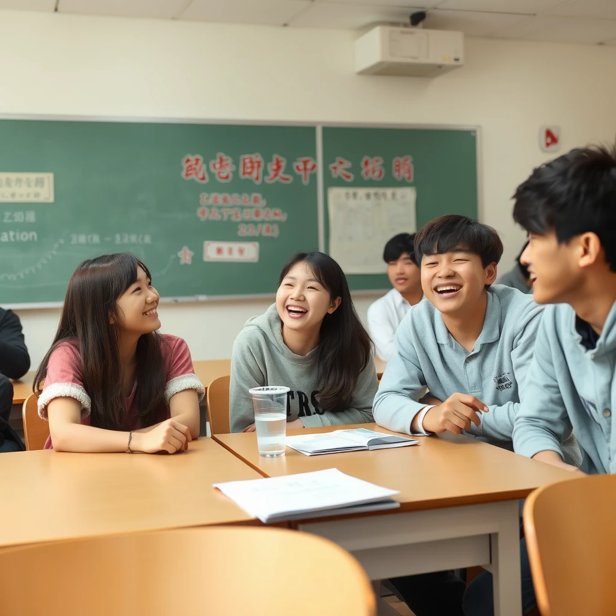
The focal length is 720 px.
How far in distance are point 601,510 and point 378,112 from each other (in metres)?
3.67

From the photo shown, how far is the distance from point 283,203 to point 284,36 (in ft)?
3.09

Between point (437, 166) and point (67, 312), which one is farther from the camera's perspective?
point (437, 166)

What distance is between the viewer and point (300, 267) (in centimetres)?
226

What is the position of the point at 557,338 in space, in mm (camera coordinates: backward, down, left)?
(-1523, 65, -525)

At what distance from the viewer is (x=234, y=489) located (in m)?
1.26

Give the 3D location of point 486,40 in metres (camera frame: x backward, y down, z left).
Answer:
(-4.53, -1.67, -1.12)

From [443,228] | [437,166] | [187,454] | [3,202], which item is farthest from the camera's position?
[437,166]

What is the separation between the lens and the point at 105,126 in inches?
152

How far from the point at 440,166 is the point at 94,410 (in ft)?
10.3

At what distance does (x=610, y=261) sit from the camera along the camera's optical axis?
132 centimetres

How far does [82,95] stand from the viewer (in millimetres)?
3826

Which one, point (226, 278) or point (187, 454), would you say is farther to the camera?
point (226, 278)

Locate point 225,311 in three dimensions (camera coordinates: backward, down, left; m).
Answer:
(-4.15, 0.02, 0.47)

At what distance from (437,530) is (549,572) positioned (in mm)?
345

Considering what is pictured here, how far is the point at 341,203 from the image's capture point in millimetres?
4297

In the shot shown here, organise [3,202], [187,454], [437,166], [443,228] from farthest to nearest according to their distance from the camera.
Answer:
[437,166] > [3,202] > [443,228] > [187,454]

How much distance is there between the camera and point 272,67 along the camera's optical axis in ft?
13.5

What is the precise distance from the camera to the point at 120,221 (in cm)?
392

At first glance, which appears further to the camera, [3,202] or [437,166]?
[437,166]

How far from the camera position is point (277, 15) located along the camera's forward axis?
3.96 m

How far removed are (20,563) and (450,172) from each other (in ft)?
13.3

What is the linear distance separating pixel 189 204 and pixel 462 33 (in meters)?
1.86
